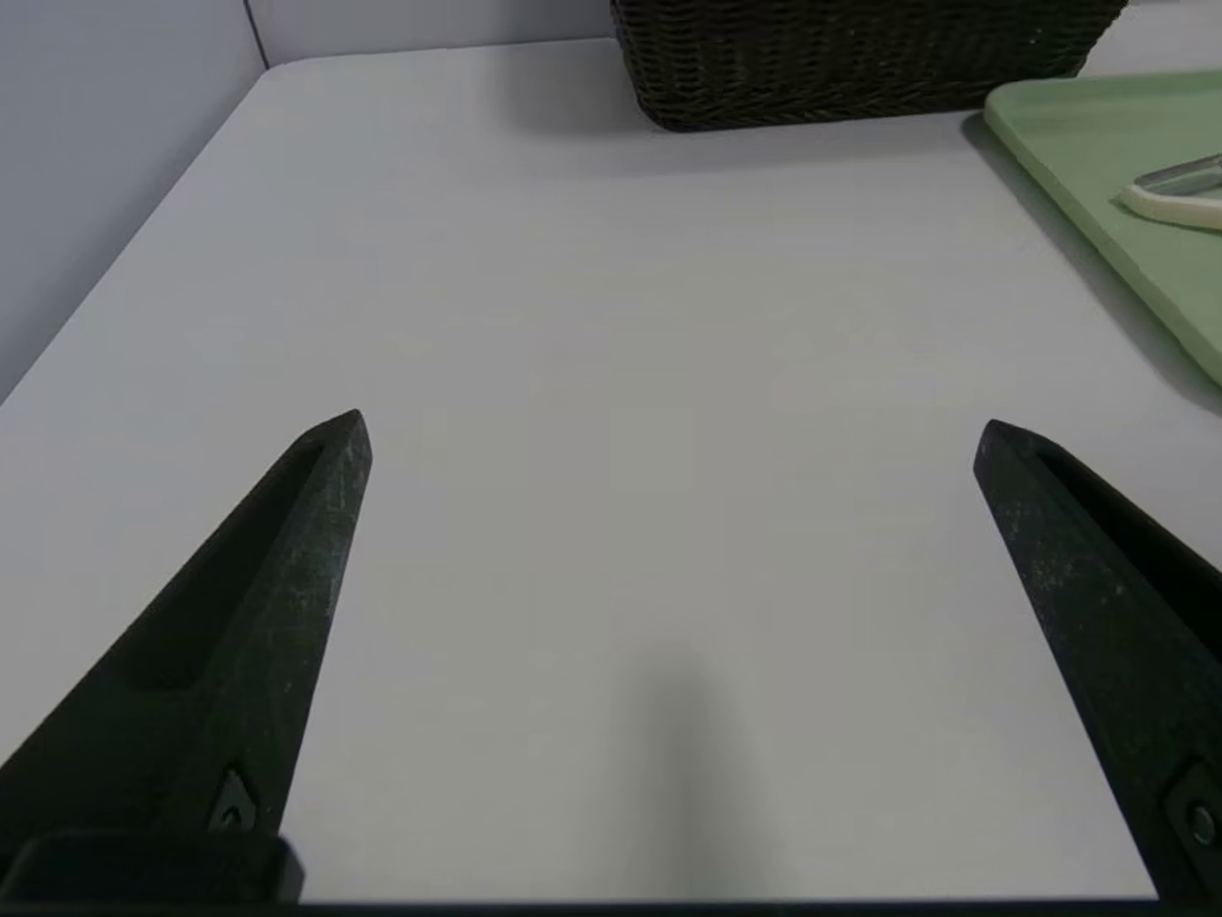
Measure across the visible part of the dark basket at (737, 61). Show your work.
Physical size ≈ 23.9 cm
Edges: (626, 64), (1081, 64)
Size in pixels = 1081 - 626 = 455 px
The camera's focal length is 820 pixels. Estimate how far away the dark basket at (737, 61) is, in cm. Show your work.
Distance = focal length × physical size / size in pixels = 820 × 23.9 / 455 = 43.1 cm
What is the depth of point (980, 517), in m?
0.234
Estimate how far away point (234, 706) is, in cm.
7.6
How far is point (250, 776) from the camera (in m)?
0.079
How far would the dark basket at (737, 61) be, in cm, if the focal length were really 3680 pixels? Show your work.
Distance = focal length × physical size / size in pixels = 3680 × 23.9 / 455 = 193.3 cm
